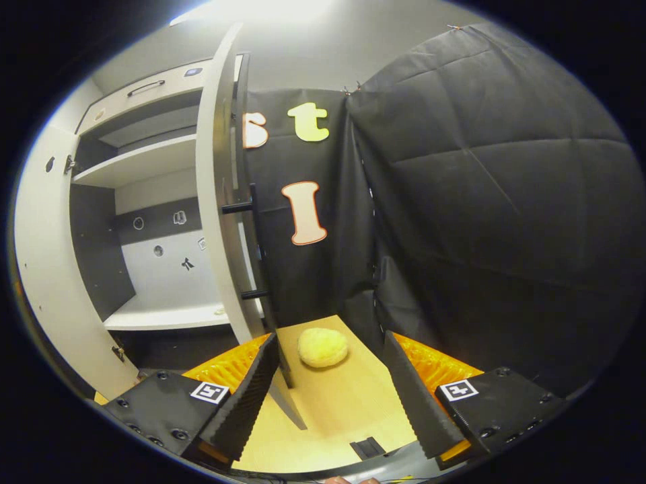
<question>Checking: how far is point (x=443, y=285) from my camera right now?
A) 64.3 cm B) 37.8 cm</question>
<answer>A</answer>
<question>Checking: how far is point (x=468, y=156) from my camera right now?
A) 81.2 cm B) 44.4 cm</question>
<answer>B</answer>
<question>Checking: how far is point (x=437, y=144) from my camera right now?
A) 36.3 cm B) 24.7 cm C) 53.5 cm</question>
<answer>C</answer>
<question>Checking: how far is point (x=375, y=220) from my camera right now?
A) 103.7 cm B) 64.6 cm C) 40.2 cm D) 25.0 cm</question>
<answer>A</answer>
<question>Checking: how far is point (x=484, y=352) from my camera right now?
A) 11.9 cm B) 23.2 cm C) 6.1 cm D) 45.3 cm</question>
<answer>D</answer>
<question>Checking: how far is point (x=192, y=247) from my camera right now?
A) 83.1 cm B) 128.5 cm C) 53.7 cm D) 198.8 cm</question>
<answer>C</answer>
